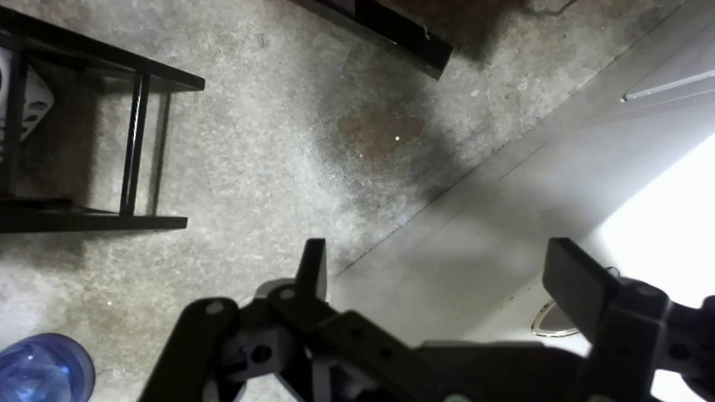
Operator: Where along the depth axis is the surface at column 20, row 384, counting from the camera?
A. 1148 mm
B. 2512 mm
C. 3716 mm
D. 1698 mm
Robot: A.
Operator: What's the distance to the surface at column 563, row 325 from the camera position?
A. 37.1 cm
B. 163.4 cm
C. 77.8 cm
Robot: A.
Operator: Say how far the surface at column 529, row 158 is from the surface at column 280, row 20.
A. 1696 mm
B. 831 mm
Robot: B.
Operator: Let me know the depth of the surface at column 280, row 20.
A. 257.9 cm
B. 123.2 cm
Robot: B.
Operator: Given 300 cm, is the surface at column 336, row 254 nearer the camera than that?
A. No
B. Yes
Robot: B.
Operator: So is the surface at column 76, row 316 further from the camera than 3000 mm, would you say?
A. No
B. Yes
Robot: A.
